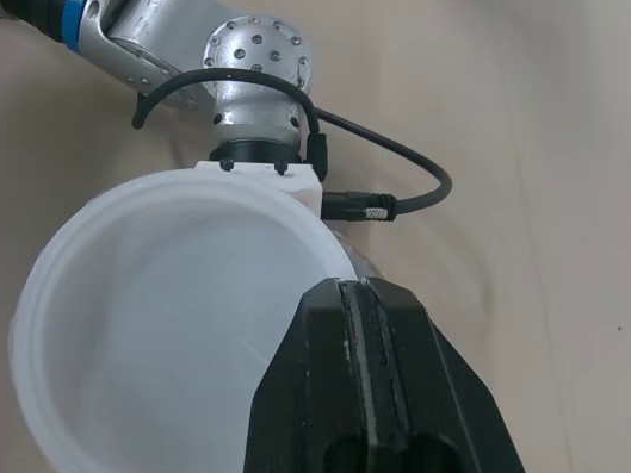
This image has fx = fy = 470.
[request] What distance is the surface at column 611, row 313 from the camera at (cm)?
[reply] Roughly 28.9 centimetres.
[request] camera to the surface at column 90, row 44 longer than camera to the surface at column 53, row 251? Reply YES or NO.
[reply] YES.
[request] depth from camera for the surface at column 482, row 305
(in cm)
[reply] Roughly 27.9 centimetres.
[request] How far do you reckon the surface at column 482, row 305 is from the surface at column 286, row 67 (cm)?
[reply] Roughly 17.4 centimetres.
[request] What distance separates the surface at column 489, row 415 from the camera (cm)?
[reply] Roughly 6.3 centimetres.
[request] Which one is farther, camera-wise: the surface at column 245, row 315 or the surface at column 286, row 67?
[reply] The surface at column 286, row 67.
